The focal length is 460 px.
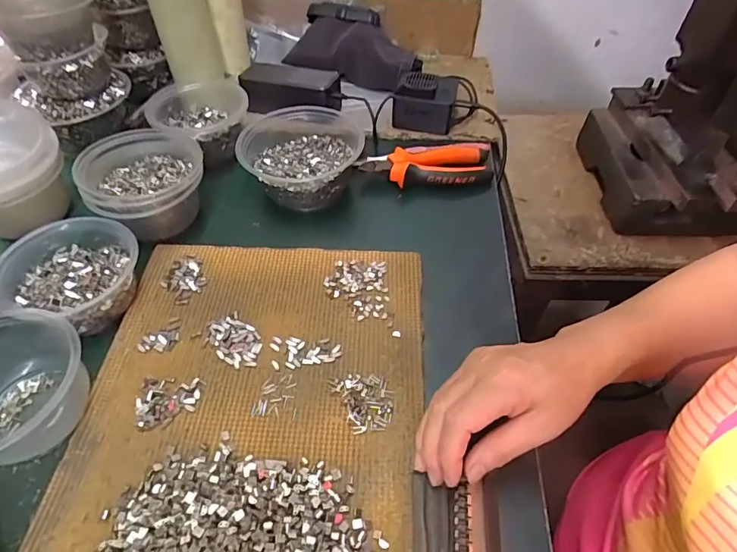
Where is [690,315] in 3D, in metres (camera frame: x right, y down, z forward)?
(0.232, 0.029, 0.331)

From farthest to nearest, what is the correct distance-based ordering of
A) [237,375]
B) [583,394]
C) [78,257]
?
[78,257], [237,375], [583,394]

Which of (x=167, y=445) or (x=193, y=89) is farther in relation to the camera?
(x=193, y=89)

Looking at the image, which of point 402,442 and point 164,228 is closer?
point 402,442

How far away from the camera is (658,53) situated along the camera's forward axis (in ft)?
2.329

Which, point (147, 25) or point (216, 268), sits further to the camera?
point (147, 25)

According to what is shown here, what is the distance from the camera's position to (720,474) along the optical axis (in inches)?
8.99

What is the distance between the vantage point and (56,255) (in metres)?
0.427

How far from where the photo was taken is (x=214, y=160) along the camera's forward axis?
0.563 metres

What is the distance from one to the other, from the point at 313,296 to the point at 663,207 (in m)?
0.368

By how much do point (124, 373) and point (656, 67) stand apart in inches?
33.31

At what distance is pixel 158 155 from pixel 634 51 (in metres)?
0.700

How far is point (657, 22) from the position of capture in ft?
2.202

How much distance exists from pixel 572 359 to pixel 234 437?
0.811 feet

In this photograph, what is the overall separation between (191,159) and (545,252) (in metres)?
0.390

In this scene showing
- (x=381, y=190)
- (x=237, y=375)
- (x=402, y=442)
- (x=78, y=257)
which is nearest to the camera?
(x=402, y=442)

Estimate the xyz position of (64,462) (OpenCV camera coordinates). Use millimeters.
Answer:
(-221, 136, 335)

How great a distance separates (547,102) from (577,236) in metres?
0.366

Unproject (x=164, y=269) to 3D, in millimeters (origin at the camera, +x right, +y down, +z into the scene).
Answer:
(-200, -6, 451)

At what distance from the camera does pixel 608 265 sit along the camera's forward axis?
1.586ft

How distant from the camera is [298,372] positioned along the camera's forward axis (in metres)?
0.377

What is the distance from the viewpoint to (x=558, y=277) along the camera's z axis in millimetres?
489

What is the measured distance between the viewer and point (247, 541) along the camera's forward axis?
29.0cm
